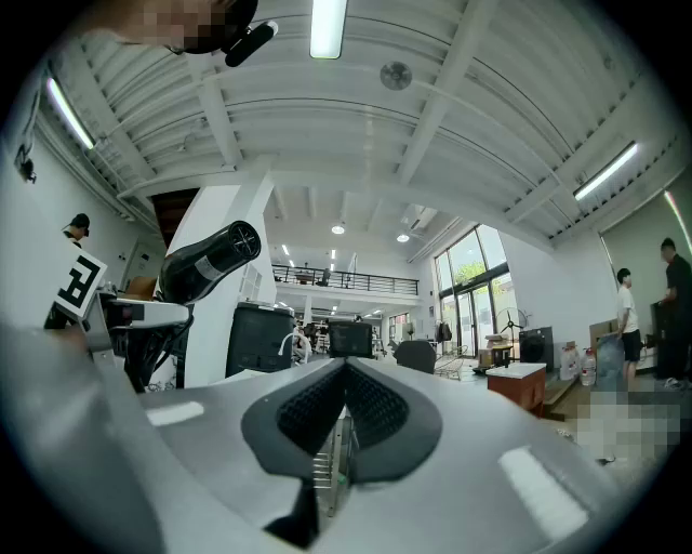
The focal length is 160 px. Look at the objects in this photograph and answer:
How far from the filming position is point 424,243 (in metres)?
6.771

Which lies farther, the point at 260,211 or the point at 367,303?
the point at 367,303

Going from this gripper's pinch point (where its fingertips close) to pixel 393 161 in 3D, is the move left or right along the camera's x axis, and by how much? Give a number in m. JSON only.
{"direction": "right", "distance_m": 0.506}

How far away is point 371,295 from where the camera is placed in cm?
697.2

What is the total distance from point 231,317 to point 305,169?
5.111 ft

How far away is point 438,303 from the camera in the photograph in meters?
6.397

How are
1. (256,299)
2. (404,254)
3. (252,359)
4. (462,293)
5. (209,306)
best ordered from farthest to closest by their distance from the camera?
(404,254) > (462,293) > (256,299) > (252,359) > (209,306)

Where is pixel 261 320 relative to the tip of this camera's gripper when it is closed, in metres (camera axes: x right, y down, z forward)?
(-0.712, 0.317, 1.139)

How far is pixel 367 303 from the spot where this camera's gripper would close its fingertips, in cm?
717.3

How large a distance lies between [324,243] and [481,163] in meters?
6.021

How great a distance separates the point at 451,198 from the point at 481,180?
48.3 centimetres

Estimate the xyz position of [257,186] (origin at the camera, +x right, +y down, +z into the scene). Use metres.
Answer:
(-0.835, -0.842, 1.301)

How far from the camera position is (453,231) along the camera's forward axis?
17.762ft

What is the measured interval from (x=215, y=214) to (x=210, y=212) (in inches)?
3.57

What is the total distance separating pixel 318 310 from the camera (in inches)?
303.29

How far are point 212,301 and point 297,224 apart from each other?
21.409 feet

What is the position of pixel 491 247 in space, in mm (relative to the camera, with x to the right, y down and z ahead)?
(4472, -909, 4042)

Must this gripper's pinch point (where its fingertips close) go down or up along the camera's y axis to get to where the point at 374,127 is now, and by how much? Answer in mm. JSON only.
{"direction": "up", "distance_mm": 1434}

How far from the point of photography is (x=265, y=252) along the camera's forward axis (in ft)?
11.612

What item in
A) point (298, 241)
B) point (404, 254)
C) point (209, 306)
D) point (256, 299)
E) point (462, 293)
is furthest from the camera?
point (404, 254)

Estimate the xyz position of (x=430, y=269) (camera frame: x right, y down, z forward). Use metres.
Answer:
(3.748, -0.294, 6.825)

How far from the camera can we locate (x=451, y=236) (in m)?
5.556

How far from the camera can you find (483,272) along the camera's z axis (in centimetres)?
439.9

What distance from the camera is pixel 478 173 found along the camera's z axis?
1.412m

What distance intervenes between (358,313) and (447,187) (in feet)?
23.196

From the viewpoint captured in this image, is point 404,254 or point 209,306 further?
point 404,254

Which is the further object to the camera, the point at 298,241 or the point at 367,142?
the point at 298,241
